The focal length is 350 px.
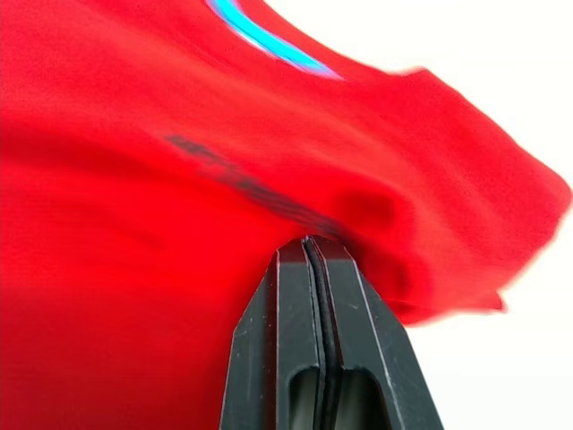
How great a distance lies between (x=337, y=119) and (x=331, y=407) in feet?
0.274

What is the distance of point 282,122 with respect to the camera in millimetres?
106

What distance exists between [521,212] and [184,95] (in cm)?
10.8

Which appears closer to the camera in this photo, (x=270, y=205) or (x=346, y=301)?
(x=346, y=301)

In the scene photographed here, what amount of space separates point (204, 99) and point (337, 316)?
7.4 centimetres

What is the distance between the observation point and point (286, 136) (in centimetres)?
10.2

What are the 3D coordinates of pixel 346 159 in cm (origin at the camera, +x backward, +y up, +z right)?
(-10.0, 1.5, 1.7)

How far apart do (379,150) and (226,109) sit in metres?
0.048

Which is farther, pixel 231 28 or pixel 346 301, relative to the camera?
pixel 231 28

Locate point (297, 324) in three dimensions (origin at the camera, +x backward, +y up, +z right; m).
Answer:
(-0.062, -0.020, 0.002)

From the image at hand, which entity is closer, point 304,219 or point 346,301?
point 346,301

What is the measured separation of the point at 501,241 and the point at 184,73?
4.23 inches

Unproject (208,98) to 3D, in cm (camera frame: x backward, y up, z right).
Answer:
(-10.4, 3.4, -2.3)

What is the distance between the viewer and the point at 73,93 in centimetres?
9.0

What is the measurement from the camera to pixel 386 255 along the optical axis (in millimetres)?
89

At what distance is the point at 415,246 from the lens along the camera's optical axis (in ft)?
0.295

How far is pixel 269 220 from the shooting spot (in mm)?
93

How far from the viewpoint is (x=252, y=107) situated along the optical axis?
10.7 cm

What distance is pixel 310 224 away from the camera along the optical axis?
94 mm

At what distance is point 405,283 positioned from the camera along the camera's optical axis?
89 millimetres

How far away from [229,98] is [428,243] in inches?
2.81
